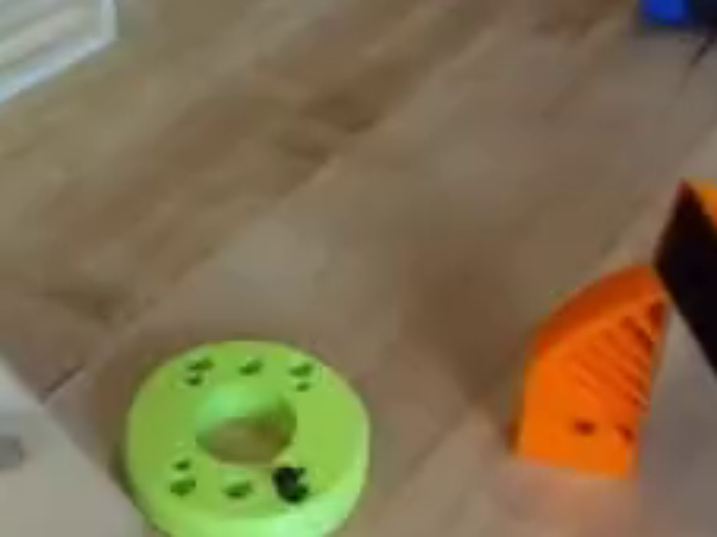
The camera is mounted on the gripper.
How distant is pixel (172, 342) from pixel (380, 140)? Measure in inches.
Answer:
approx 6.9 inches
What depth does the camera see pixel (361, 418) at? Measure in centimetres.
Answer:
42.8 centimetres.
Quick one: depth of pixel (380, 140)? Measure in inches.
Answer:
Pixel (380, 140) sits about 23.4 inches away.
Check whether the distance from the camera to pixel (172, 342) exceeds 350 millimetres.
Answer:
Yes.
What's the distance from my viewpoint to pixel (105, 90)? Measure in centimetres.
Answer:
Estimated at 62.7 centimetres.
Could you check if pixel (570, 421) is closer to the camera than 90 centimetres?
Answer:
Yes.
